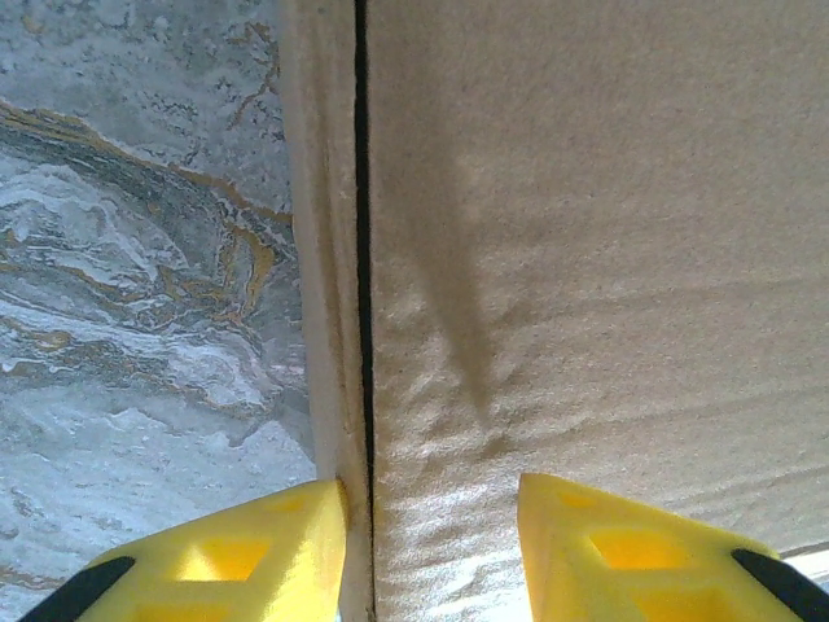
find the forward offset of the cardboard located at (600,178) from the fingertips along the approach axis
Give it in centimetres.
5.7
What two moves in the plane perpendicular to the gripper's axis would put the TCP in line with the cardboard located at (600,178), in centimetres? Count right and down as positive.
[+4.2, -4.8]
